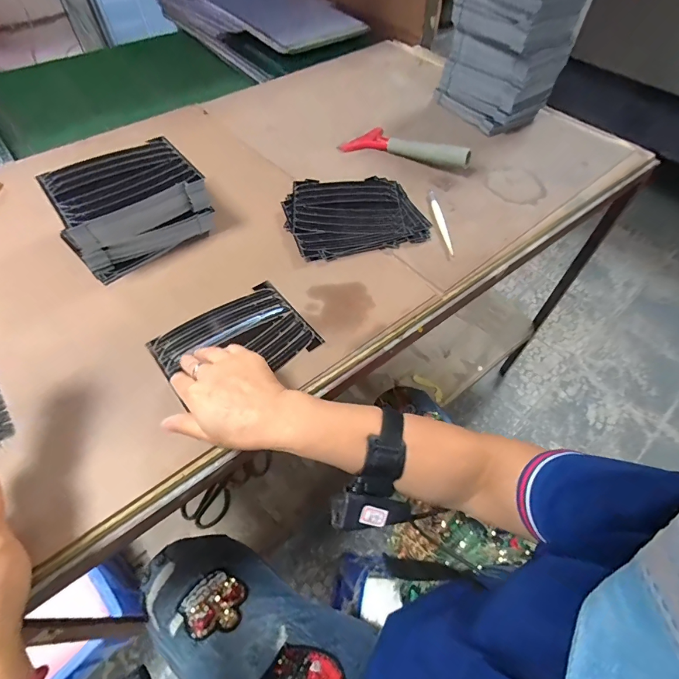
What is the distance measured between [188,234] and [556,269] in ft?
4.487

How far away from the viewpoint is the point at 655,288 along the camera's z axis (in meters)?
1.297

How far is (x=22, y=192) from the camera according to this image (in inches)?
22.39

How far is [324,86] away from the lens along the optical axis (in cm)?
74.1

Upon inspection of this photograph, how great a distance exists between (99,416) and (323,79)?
2.395ft

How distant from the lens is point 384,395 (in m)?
0.690

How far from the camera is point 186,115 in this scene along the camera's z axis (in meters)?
0.718

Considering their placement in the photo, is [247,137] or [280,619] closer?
[280,619]

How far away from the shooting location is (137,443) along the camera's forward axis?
0.365 meters

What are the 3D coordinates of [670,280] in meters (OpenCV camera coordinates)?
(1.115, -0.198, 1.287)

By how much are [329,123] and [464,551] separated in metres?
0.724

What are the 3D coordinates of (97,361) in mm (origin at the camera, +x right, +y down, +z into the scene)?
(-255, 23, 403)

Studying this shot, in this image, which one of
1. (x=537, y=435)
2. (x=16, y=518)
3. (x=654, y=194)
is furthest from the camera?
(x=654, y=194)

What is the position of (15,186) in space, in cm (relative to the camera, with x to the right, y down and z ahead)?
(-49.0, -23.1, 57.8)

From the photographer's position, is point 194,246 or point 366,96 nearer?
point 194,246

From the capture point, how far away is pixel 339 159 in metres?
0.627

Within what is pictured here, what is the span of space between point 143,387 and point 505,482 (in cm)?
36.2

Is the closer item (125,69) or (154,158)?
(154,158)

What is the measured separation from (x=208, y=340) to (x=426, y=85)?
2.307ft

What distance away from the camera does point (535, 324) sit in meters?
1.058

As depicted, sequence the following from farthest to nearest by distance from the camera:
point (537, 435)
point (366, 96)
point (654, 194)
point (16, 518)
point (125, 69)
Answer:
point (654, 194)
point (537, 435)
point (125, 69)
point (366, 96)
point (16, 518)

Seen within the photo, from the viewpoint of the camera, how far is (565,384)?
121.2 cm

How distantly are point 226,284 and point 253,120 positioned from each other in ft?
1.279
